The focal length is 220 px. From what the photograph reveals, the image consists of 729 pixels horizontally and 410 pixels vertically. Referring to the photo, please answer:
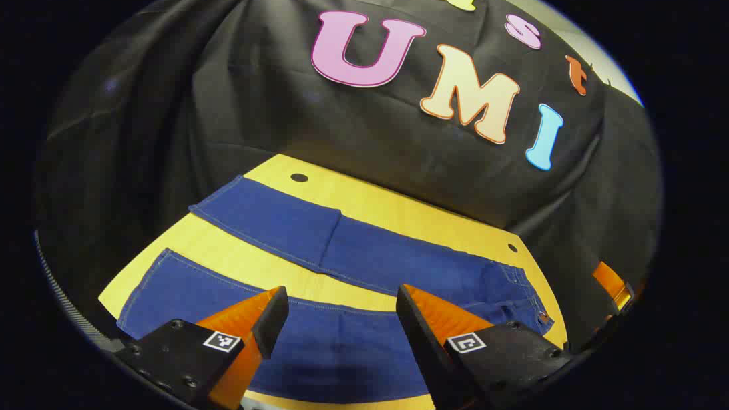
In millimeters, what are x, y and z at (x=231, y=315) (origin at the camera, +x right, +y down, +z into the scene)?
(-68, 67, 82)

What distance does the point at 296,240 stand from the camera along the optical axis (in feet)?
1.308

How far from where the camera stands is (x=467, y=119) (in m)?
0.586

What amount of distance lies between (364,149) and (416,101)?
0.830 ft

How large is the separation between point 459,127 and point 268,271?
695 mm

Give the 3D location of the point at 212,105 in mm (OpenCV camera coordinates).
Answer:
(-579, -445, 586)

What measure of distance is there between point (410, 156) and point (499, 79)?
18.14 inches

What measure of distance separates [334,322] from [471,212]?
2.403ft

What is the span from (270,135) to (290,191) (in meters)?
0.314

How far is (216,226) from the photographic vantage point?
13.50 inches

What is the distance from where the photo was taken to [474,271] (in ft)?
1.589

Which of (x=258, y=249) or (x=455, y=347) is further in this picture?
(x=258, y=249)

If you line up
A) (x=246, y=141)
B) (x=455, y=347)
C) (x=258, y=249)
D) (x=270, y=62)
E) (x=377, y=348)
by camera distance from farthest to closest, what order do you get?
(x=246, y=141)
(x=270, y=62)
(x=258, y=249)
(x=377, y=348)
(x=455, y=347)

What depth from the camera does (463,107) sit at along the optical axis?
0.565m

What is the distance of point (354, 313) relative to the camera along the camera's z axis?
0.941 ft

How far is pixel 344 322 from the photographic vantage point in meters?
0.266

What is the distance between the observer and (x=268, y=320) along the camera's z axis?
0.302ft

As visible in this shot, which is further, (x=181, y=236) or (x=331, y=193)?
(x=331, y=193)

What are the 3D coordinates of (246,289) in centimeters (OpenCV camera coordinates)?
(-17.1, 14.3, 25.6)

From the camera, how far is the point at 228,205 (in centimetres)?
40.6

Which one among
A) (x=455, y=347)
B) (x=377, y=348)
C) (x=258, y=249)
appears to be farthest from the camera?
(x=258, y=249)

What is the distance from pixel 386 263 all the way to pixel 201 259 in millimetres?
354

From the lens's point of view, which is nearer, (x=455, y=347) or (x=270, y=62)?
(x=455, y=347)
